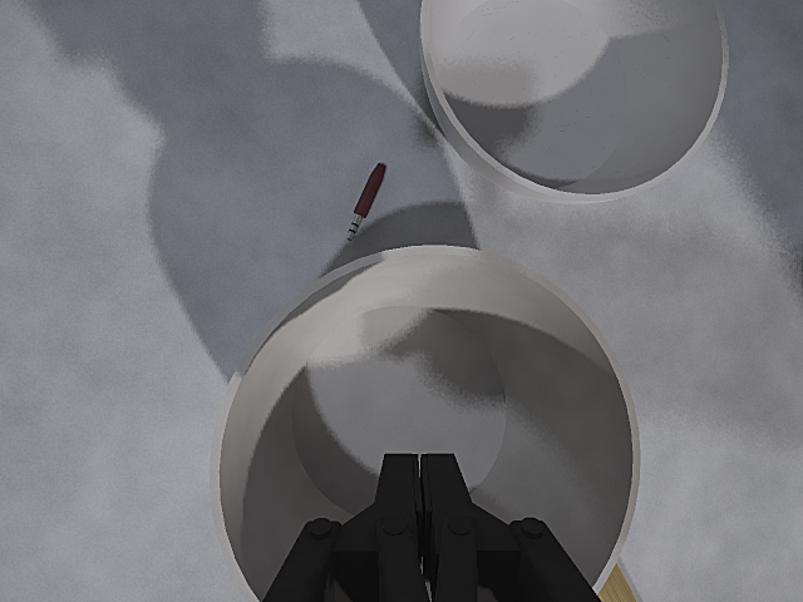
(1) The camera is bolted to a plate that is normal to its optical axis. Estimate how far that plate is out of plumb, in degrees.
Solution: 81°
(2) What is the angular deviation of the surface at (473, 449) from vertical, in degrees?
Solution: 90°
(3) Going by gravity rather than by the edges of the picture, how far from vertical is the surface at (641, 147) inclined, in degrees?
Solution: 22°
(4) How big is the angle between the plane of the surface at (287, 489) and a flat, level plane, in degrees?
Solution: 73°
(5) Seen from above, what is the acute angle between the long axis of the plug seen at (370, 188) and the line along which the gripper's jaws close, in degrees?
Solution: 67°
